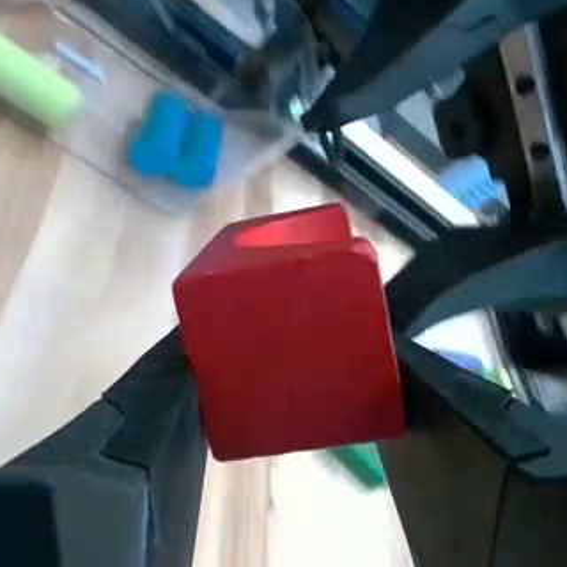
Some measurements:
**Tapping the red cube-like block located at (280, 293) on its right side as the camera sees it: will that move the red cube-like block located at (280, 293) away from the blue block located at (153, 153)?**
no

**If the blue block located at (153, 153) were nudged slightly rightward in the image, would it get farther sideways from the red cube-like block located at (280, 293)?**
no

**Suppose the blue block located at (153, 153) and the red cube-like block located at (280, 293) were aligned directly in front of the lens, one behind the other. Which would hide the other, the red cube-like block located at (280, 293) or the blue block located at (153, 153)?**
the red cube-like block

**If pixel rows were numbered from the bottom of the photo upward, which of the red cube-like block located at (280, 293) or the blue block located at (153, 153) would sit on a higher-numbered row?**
the blue block

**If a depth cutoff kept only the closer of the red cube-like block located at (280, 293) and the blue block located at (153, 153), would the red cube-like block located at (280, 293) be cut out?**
no

